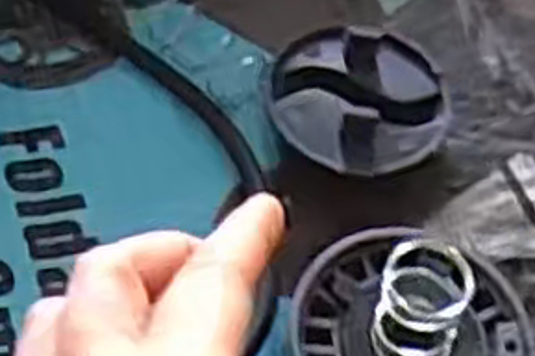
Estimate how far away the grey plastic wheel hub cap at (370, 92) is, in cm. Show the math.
Endpoints: (266, 104), (450, 104)
Actual size ~ 5.8 cm
Size in the image = 450 - 266 = 184 px
Focal length ~ 1210 px
Distance = focal length * actual size / size in the image = 1210 * 5.8 / 184 = 38.1 cm
